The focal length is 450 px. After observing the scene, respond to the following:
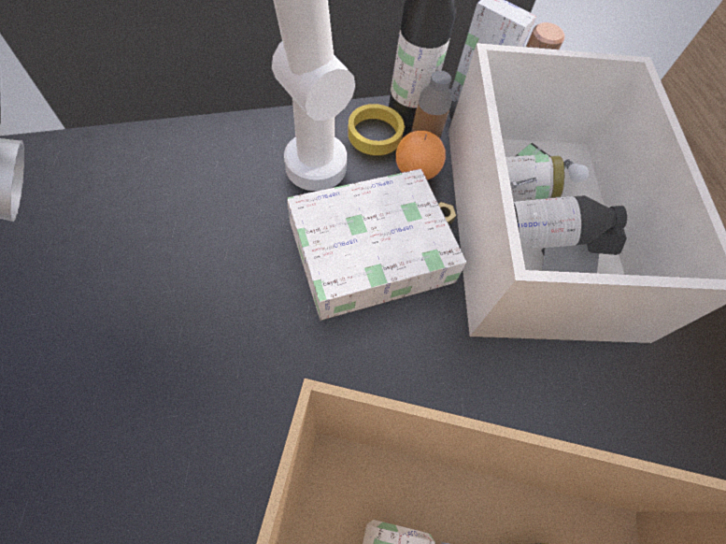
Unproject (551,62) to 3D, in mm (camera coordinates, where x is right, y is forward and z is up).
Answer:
(275, 656, 306)

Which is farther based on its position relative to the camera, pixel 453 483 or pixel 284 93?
pixel 284 93

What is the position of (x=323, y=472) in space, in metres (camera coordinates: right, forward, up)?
(-0.045, 0.522, -0.231)

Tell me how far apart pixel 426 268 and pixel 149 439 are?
392 mm

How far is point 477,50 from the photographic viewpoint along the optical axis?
0.638 meters

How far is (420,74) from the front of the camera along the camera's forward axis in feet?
2.303

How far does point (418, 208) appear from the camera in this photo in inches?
25.00

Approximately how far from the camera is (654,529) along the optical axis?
0.490m

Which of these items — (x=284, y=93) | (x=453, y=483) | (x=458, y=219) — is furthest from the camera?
(x=284, y=93)

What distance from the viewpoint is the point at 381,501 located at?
1.681 feet

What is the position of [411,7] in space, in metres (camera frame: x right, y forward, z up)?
(0.068, 0.631, 0.369)

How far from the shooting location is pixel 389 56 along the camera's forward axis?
1.048 metres

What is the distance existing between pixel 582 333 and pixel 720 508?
0.241m

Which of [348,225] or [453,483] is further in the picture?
[348,225]

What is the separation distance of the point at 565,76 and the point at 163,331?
681mm

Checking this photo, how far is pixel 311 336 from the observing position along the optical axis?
600 mm

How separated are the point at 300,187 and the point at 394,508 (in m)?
0.465

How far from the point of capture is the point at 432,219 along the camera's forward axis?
62.9cm

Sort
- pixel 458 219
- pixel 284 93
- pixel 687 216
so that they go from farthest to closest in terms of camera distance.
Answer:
pixel 284 93, pixel 458 219, pixel 687 216

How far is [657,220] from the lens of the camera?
613mm

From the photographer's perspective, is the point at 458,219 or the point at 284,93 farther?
the point at 284,93

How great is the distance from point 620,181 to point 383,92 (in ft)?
2.107

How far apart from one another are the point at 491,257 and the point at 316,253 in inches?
8.67
